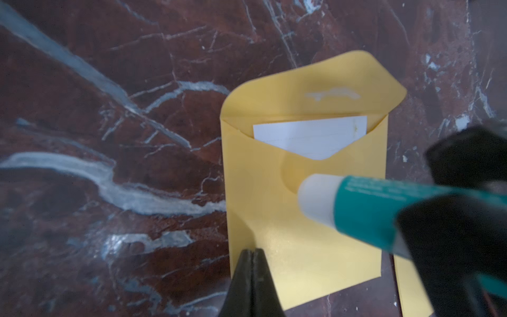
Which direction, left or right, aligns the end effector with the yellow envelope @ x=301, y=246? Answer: right
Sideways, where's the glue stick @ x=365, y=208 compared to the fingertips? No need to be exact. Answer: right: 4 centimeters
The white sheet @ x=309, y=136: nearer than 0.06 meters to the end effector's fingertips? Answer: no
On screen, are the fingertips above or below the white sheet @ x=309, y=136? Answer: below
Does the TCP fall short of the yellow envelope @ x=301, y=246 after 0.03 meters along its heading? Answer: no
